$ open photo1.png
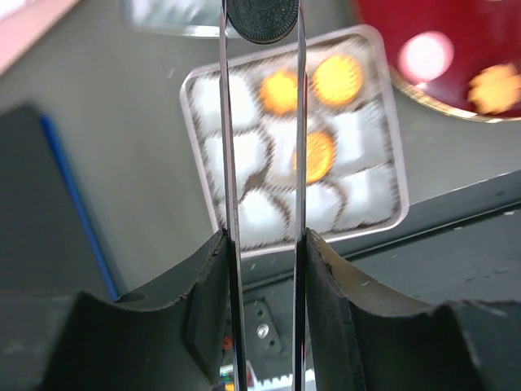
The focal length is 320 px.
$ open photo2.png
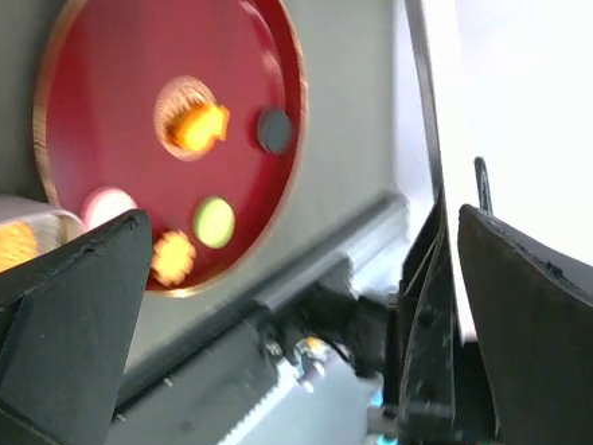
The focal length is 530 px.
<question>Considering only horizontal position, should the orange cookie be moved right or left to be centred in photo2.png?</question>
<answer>right</answer>
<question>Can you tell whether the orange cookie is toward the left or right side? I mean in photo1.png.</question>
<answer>right</answer>
